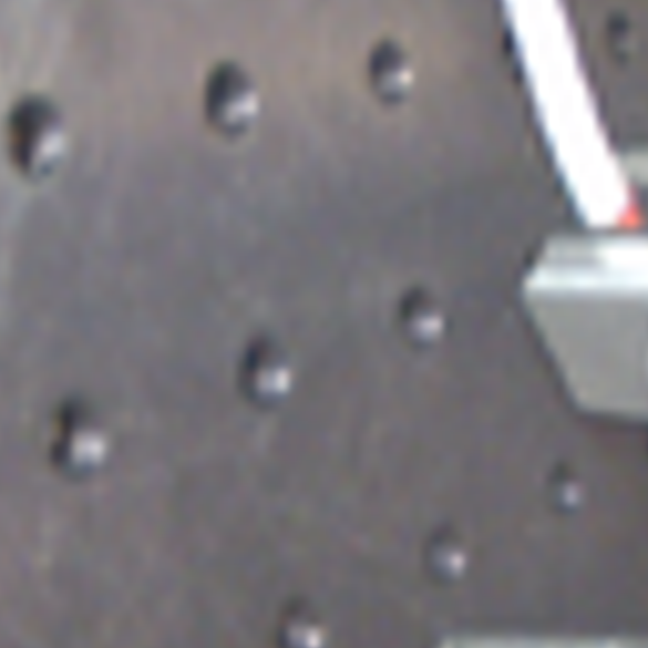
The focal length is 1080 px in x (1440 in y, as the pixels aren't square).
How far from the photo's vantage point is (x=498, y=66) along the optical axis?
0.491ft

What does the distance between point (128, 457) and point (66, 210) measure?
2.1cm

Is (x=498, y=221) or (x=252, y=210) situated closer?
(x=252, y=210)

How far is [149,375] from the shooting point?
118mm

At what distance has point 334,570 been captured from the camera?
0.435 ft

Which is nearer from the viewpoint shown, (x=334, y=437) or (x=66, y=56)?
(x=66, y=56)

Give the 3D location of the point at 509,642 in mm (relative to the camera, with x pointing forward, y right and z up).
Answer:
(150, 26, -34)

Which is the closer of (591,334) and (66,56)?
(66,56)

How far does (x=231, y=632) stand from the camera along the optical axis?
0.124 meters

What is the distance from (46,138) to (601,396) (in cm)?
7.7

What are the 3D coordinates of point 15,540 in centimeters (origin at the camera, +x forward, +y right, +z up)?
(10.9, -3.2, -1.7)

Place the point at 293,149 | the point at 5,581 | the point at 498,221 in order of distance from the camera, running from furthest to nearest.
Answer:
the point at 498,221
the point at 293,149
the point at 5,581

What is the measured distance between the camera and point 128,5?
11.6 centimetres

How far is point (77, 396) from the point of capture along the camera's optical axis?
0.371 ft

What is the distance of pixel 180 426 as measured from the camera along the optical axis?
120 millimetres

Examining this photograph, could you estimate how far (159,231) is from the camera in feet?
0.389

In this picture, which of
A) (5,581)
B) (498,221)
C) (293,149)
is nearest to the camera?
(5,581)

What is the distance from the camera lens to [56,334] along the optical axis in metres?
0.111

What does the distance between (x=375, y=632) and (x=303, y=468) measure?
2.0cm

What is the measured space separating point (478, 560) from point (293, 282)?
0.138 ft

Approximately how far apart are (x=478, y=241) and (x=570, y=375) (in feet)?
0.063

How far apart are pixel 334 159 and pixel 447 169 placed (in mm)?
19

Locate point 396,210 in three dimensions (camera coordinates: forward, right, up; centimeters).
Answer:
(13.8, 0.9, 1.1)
